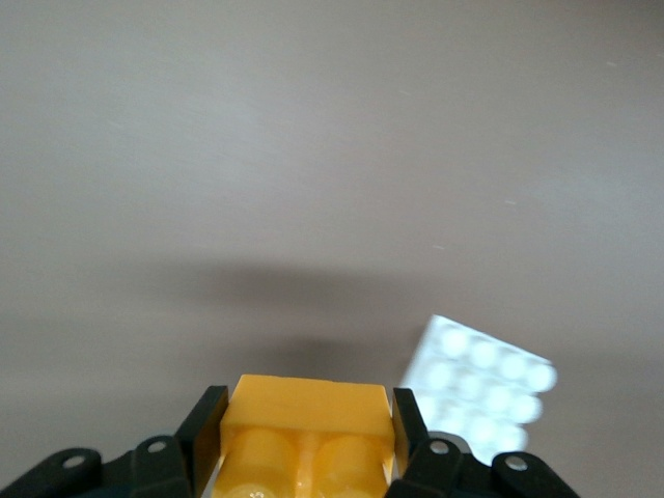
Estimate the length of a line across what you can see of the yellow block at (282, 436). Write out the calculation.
Real size: about 6.0 cm
Opposite edges: (221, 436), (393, 436)
Apparent size = 393 - 221 = 172 px
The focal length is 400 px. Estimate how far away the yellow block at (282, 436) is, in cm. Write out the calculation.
Distance from the camera = focal length * real size / apparent size = 400 * 6.0 / 172 = 14.0 cm
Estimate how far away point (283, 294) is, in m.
0.329
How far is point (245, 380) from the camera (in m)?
0.165
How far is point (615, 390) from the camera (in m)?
0.412
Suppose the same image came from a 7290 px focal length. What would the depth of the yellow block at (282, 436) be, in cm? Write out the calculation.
Distance from the camera = focal length * real size / apparent size = 7290 * 6.0 / 172 = 254.3 cm
